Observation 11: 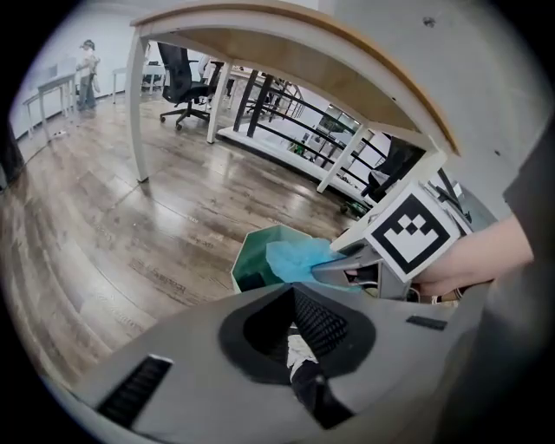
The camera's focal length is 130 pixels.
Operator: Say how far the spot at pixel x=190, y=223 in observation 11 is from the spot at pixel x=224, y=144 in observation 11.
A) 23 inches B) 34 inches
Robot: B
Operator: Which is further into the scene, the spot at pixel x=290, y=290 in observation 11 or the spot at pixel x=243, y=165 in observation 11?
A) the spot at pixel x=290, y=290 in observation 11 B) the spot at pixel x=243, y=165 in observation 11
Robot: B
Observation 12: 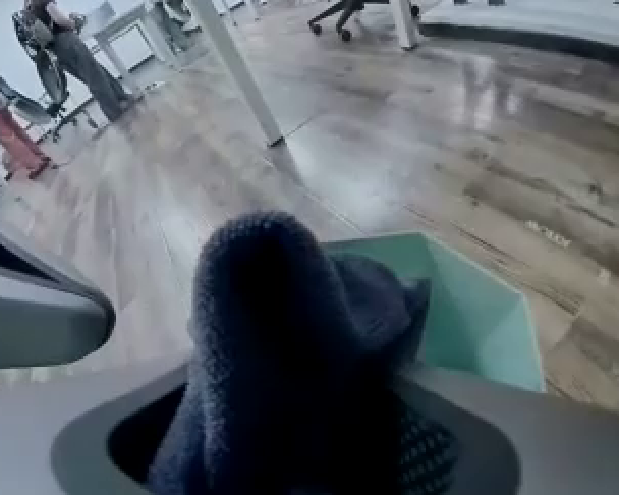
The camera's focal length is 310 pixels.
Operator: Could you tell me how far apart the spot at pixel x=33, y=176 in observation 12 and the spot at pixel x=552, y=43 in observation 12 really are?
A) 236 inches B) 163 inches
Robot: B
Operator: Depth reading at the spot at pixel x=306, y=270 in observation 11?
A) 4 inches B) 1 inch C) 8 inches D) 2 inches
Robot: C
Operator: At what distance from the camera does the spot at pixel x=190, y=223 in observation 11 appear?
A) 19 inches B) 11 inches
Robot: A
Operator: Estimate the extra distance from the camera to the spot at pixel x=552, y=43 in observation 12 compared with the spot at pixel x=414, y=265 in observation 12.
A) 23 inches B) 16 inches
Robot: B
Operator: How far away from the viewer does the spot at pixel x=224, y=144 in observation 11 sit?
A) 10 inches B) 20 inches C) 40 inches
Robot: C
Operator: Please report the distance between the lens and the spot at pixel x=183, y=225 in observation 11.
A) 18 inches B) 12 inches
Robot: A
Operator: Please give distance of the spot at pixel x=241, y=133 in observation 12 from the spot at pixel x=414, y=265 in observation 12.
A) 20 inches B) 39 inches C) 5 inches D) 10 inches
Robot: B
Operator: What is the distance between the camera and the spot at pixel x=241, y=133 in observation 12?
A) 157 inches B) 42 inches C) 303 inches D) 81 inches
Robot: B
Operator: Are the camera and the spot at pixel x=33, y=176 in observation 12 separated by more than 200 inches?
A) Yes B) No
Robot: B
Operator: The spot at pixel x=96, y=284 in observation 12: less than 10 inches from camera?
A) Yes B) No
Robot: B
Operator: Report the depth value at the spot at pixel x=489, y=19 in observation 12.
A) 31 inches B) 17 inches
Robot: A
